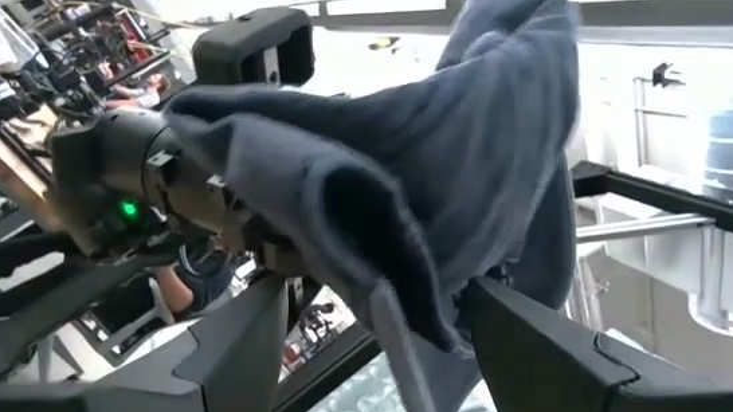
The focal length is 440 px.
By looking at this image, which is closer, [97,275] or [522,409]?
[522,409]

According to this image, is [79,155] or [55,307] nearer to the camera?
[79,155]

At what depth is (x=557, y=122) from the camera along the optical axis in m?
0.127

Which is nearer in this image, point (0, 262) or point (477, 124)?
point (477, 124)

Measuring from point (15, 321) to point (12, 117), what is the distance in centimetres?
112.3

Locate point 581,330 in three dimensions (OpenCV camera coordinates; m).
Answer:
(0.038, 0.022, 0.077)

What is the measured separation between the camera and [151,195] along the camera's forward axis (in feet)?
0.841

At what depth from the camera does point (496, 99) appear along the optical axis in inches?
4.59

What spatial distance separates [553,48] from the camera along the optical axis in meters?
0.124

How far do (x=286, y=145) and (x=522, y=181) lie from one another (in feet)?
0.227

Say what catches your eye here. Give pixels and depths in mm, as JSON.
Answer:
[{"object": "hanging cap", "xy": [451, 207], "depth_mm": 119}]

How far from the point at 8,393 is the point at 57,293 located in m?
0.568

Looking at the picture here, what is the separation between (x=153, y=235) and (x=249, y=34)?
0.195 metres

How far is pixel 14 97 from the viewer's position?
1.256 meters

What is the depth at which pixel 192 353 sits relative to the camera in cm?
6.2

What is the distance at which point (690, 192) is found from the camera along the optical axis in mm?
726

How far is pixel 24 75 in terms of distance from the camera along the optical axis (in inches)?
50.97

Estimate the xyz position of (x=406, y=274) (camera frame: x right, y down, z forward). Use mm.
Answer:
(10, 18, 114)
